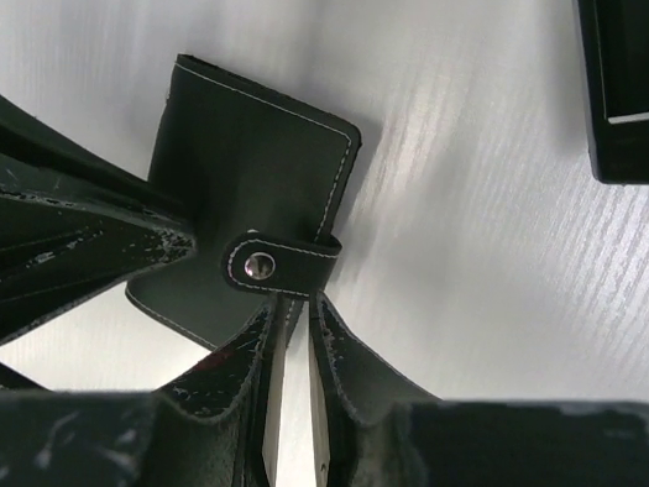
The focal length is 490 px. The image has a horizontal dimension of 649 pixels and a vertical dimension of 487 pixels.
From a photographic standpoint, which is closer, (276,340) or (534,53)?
(276,340)

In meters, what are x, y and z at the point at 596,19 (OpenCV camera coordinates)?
(0.062, -0.051, 0.111)

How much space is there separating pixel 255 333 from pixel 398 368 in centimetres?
9.6

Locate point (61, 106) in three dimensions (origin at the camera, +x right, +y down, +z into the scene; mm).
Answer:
(-119, -62, 213)

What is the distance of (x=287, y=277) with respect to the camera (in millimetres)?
164

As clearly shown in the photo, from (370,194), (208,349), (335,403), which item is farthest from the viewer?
(208,349)

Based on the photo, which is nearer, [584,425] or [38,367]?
[584,425]

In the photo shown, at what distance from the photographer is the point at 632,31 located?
0.107m

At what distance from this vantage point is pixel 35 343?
26.2 centimetres

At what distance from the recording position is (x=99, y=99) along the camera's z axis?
0.205 metres

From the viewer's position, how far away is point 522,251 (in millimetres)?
161

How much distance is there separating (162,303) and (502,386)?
0.137 meters

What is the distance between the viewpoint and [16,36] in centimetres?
21.3

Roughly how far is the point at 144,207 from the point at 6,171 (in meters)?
0.043

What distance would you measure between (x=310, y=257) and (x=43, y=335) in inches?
7.14

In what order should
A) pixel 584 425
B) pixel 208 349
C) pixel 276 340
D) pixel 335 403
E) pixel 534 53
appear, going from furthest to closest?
1. pixel 208 349
2. pixel 534 53
3. pixel 276 340
4. pixel 335 403
5. pixel 584 425

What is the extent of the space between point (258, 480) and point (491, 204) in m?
0.118

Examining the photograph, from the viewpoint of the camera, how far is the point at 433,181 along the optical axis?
165 mm

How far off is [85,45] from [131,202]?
91 mm

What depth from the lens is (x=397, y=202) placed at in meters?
0.171

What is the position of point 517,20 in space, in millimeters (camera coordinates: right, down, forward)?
(58, -67, 144)

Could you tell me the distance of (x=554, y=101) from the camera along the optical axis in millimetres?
146

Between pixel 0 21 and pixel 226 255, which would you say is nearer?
pixel 226 255
